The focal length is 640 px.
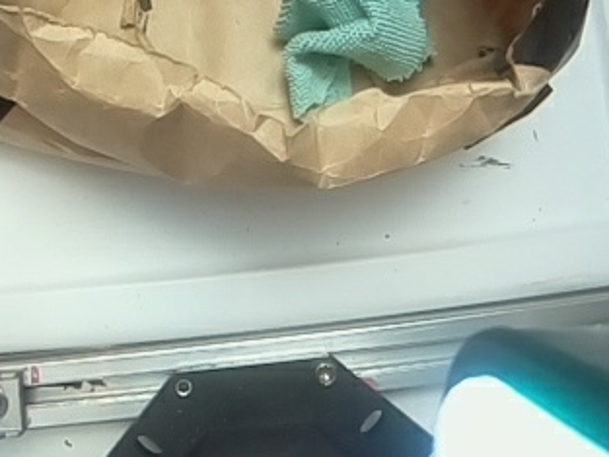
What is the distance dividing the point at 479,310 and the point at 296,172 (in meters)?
0.16

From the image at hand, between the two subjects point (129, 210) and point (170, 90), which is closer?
point (170, 90)

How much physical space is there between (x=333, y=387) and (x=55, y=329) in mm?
124

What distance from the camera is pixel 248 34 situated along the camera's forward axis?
292 millimetres

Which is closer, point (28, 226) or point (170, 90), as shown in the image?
point (170, 90)

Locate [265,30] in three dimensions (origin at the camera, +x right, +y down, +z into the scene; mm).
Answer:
(-16, -92, 294)

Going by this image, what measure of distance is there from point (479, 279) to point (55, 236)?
196mm

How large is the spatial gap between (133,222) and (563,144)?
205 millimetres

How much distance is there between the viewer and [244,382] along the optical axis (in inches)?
10.82

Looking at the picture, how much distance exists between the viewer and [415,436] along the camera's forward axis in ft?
0.91

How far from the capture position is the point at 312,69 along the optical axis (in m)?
0.28

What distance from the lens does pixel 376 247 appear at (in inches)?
12.06

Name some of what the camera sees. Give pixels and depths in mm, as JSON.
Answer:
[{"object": "cloth", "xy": [358, 18], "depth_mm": 258}]

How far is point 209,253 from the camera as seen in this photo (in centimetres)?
29.2

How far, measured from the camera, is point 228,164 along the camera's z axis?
0.19 metres

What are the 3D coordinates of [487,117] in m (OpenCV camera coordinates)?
(0.054, -0.033, 0.199)

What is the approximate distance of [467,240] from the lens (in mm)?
314
